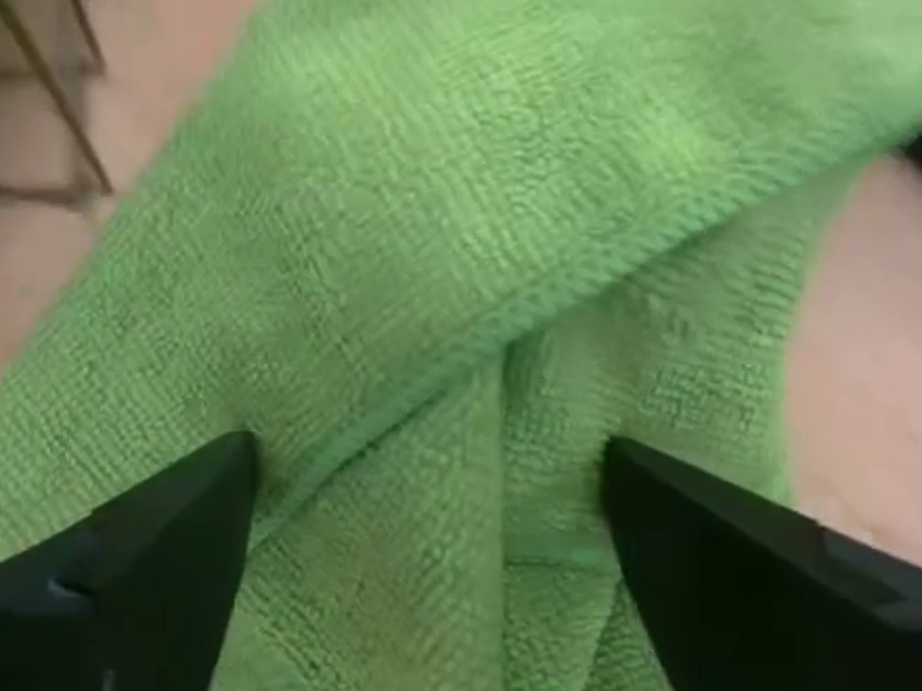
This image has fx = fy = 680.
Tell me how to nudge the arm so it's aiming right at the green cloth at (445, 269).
0 mm right and 30 mm up.
